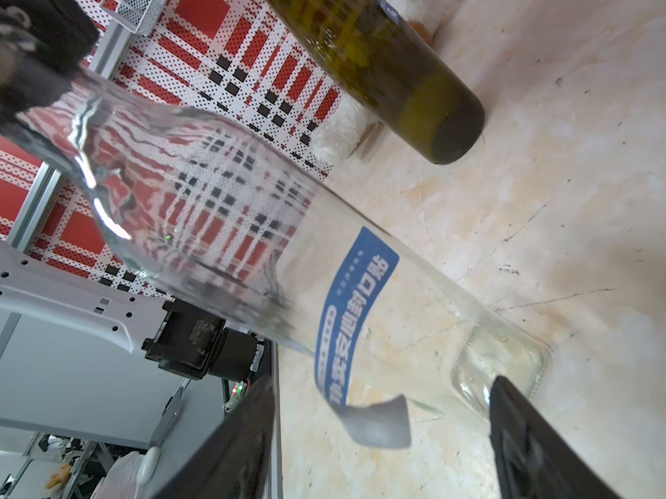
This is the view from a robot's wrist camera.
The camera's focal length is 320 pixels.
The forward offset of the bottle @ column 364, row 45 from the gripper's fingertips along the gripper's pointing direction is 22.8 cm.
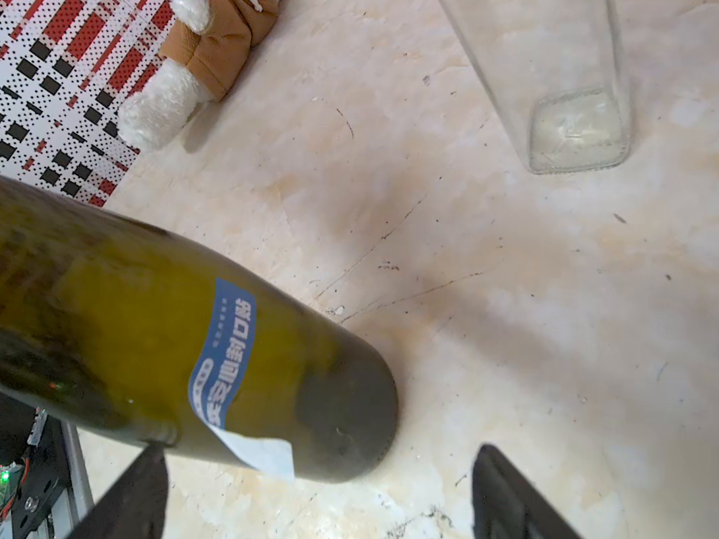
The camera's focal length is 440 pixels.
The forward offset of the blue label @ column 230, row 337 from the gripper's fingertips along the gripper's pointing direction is 6.7 cm.
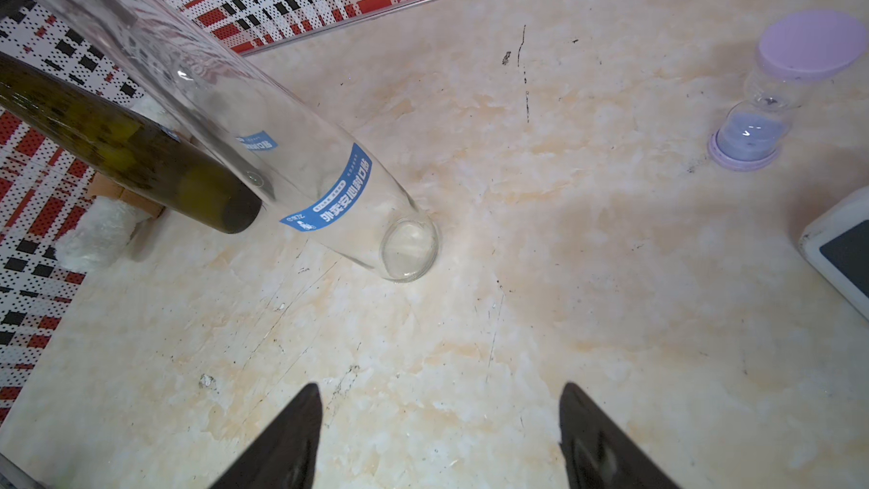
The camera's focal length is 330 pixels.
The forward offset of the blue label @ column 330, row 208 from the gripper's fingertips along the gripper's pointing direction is 13.1 cm.
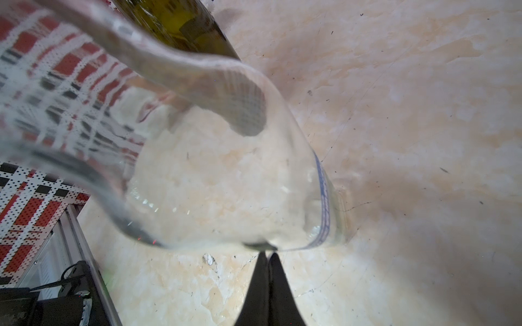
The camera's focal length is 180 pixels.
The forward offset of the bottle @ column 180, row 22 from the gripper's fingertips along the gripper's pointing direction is 14.1 cm.
